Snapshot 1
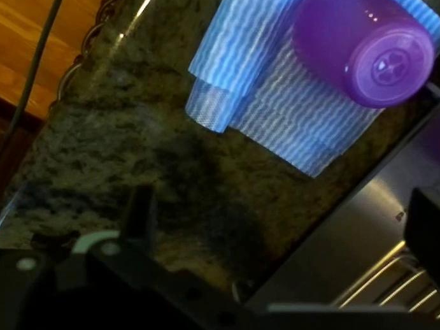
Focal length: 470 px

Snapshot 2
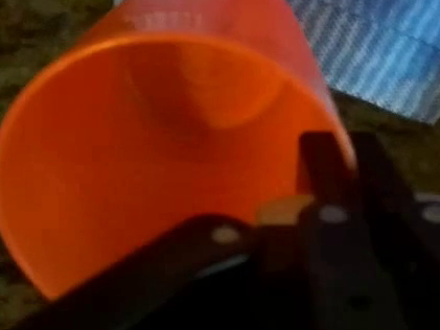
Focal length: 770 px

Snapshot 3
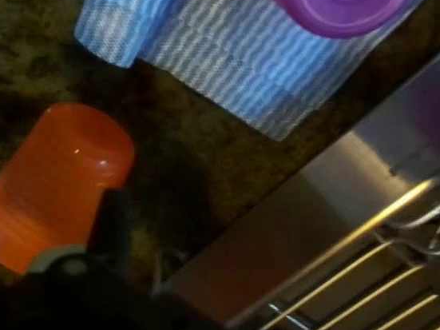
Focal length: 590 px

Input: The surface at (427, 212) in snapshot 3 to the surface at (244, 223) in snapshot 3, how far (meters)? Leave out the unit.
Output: 0.100
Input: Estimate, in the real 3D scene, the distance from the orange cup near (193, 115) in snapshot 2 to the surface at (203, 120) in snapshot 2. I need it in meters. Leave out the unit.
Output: 0.003
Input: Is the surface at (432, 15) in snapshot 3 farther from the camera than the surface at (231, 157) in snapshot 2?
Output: yes
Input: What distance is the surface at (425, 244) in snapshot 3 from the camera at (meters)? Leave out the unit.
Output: 0.359
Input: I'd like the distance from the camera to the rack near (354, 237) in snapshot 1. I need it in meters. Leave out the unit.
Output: 0.351
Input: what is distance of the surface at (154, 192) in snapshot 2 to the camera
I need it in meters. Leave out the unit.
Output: 0.201
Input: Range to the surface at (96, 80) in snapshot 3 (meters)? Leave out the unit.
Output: 0.350
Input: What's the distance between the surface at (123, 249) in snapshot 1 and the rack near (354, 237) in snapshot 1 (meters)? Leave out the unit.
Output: 0.269
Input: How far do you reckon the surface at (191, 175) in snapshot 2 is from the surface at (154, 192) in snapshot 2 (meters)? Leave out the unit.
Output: 0.015
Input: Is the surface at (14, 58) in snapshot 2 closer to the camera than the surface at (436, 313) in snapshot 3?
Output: yes
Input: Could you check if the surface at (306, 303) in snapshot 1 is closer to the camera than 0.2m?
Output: no
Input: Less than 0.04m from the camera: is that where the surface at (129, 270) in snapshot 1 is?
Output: no
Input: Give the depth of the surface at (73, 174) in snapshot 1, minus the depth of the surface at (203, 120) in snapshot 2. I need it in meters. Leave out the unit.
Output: 0.177
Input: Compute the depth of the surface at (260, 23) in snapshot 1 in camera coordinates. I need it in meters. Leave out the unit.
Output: 0.316
